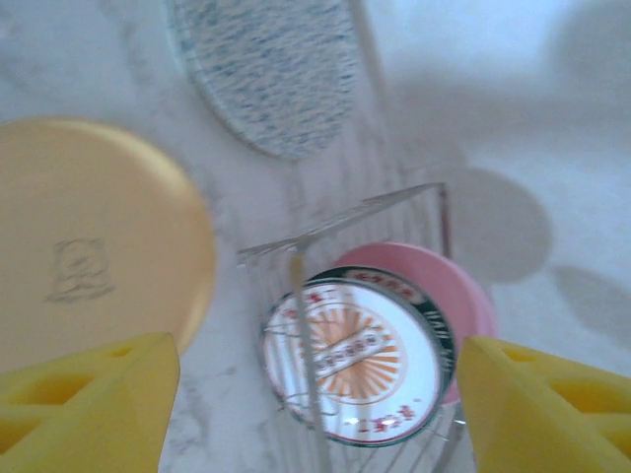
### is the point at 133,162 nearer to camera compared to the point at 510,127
yep

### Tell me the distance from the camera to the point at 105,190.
28.3 cm

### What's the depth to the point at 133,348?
8.1 cm

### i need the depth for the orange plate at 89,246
27.7 cm

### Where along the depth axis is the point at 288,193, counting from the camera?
43.9 cm

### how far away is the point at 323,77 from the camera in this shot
45.8 cm

